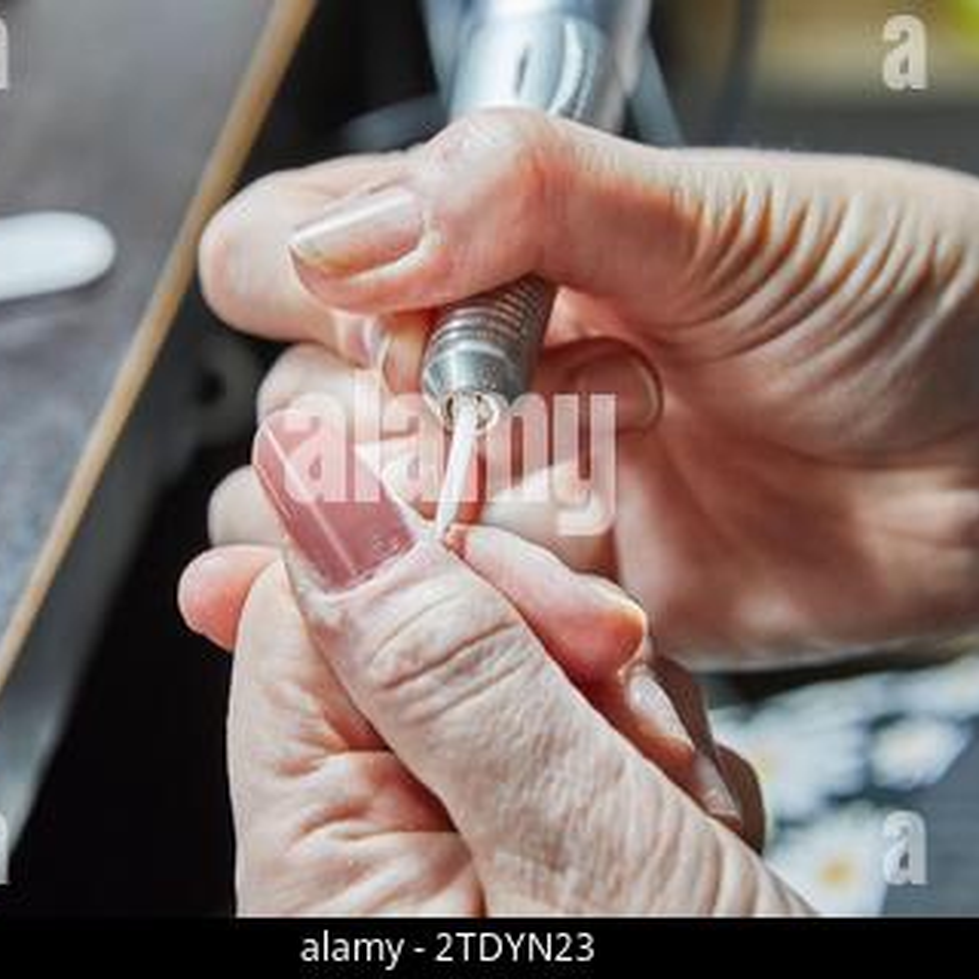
Q: Is the camera closer to the point at 7,573 than to the pink gel nail extension near 328,500?
A: no
Q: Which of the point at 478,781 and the point at 971,582 is the camera farther from?
A: point at 971,582
Q: From the camera's point of view, is the point at 561,781 more than 50 cm away?
A: no
